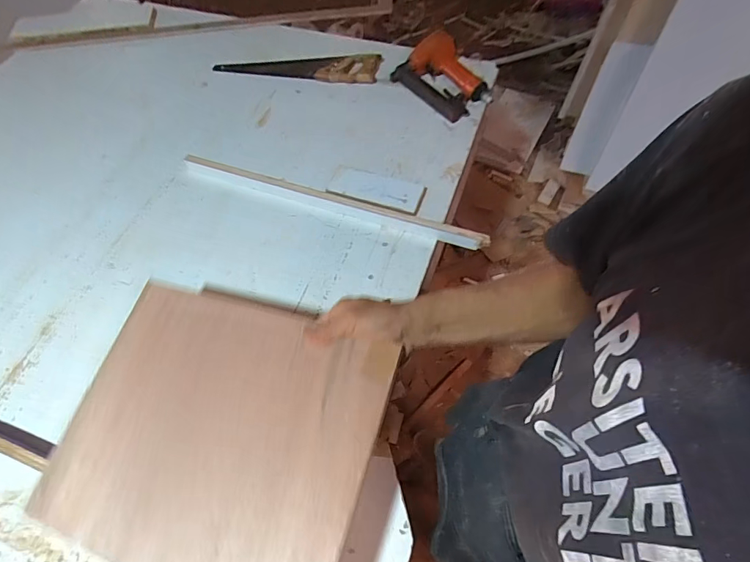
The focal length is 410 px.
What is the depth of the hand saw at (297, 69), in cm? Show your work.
Opposite edges: (213, 69), (379, 69)
True size ≈ 39.3 cm
Size in the image = 379 - 213 = 166 px
Depth = focal length × true size / size in the image = 410 × 39.3 / 166 = 97.1 cm
